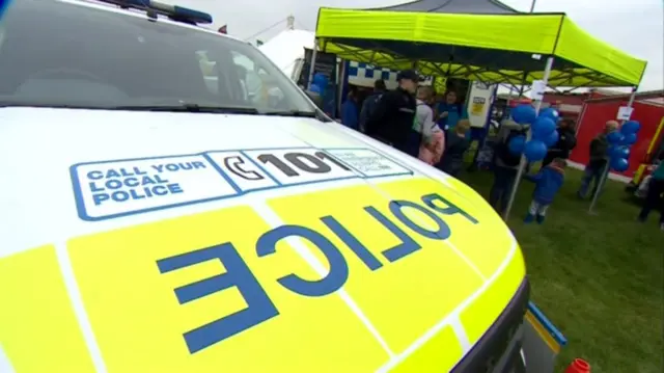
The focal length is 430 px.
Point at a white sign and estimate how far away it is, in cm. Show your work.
Location: (211, 176)
Opposite edges: (74, 191), (407, 169)
Span in the image = sqrt((407 - 74)**2 + (191 - 169)**2) = 334 px
Real span ~ 81.4 cm
Distance from the camera = focal length * real span / span in the image = 430 * 81.4 / 334 = 104.8 cm
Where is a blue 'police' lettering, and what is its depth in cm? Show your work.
Location: (217, 285)
Opposite edges: (189, 252), (247, 328)
Span in the image = sqrt((247 - 189)**2 + (328 - 252)**2) = 96 px
Real span ~ 18.7 cm
Distance from the camera = focal length * real span / span in the image = 430 * 18.7 / 96 = 83.8 cm
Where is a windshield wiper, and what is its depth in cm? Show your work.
Location: (190, 108)
Opposite edges: (108, 108), (259, 112)
Span in the image = sqrt((259 - 108)**2 + (112 - 108)**2) = 151 px
Real span ~ 51.2 cm
Distance from the camera = focal length * real span / span in the image = 430 * 51.2 / 151 = 145.8 cm
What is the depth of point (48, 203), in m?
0.893
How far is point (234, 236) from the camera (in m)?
0.939
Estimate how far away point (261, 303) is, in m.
0.848
